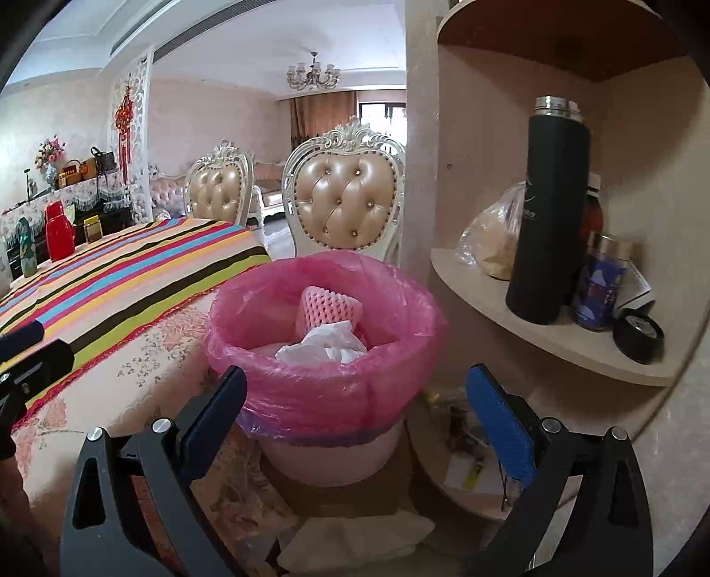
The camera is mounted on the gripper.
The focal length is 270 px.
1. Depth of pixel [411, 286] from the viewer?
12.7 inches
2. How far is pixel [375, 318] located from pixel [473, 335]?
8.3 inches
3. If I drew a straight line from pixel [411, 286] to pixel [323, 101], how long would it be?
228.9 inches
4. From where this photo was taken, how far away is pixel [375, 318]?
14.5 inches
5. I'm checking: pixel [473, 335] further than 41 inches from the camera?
no
